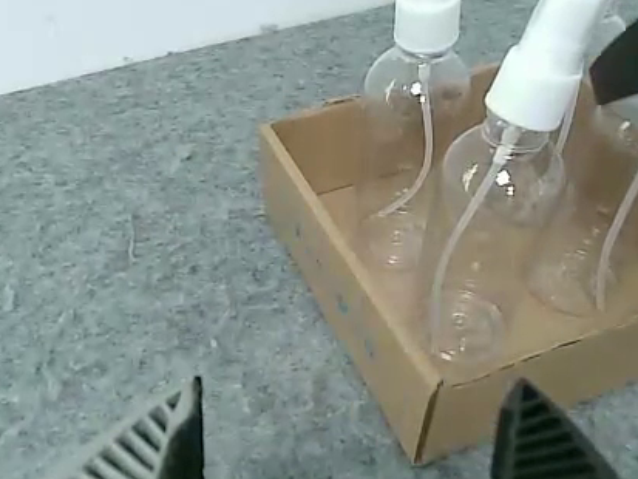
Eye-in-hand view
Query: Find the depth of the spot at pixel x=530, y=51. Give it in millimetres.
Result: 212 mm, roughly.
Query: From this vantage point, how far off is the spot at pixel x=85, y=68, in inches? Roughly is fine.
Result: I'd say 19 in.
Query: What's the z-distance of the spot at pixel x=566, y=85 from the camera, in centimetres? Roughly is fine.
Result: The spot at pixel x=566, y=85 sits about 21 cm away.
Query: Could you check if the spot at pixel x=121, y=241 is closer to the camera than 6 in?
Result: no
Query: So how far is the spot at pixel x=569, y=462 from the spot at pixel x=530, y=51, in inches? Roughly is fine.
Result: About 6 in, straight-line.
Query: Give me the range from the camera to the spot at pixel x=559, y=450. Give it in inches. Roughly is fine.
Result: Looks like 4 in.
